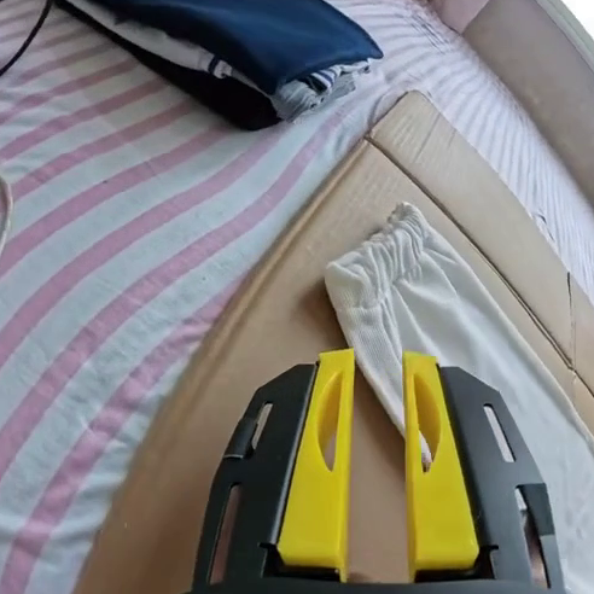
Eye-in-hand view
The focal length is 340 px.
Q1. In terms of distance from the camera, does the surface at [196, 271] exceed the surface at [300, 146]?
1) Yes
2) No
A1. 2) No

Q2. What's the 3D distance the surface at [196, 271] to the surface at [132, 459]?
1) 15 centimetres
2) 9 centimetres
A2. 1) 15 centimetres

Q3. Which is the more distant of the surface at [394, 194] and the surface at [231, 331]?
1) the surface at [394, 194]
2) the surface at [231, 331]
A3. 1) the surface at [394, 194]

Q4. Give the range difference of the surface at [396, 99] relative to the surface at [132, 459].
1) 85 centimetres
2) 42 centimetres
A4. 2) 42 centimetres

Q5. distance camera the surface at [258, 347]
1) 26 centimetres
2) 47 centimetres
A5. 1) 26 centimetres

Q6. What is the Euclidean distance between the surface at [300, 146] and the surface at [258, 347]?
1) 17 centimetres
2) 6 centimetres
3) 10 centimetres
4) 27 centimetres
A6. 4) 27 centimetres

